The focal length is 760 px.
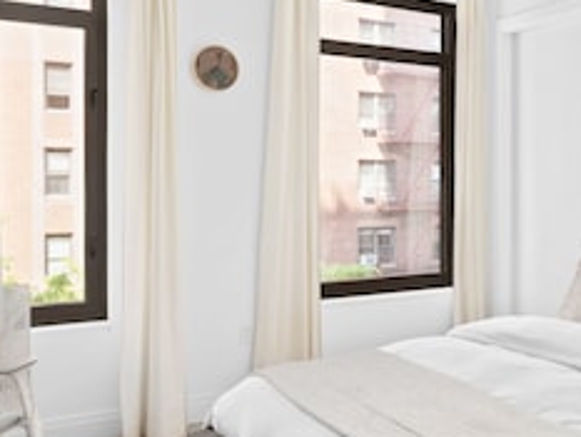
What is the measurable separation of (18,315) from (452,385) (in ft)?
5.67

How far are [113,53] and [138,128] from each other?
42 cm

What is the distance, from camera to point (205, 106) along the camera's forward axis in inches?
169

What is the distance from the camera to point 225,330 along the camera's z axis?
4.40 metres

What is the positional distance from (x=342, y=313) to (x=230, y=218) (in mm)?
964

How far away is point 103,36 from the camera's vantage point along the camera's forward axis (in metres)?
4.16

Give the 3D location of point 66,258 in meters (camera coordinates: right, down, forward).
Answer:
(-1.11, 0.20, 4.23)

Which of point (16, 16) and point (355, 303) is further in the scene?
point (355, 303)

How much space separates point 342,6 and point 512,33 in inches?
45.2

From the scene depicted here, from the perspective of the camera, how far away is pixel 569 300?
333 cm

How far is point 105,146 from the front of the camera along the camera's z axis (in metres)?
4.16

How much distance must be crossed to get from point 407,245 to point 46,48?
8.05 ft

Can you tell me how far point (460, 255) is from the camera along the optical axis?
5.02 metres

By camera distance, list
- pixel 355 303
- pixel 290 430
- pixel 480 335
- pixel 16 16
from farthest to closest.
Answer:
pixel 355 303 → pixel 16 16 → pixel 480 335 → pixel 290 430

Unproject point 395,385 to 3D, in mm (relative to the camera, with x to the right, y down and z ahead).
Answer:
(370, 570, 2606)

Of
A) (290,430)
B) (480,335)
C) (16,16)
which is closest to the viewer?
(290,430)

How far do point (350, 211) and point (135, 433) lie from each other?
5.88 feet

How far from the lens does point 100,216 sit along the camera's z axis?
4.20 metres

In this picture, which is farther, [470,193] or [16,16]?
[470,193]

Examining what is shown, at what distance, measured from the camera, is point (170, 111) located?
4109mm

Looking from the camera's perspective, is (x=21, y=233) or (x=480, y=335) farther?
(x=21, y=233)

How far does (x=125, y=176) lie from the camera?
413cm

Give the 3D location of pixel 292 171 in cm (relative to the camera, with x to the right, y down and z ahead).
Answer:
(4, -28, 442)
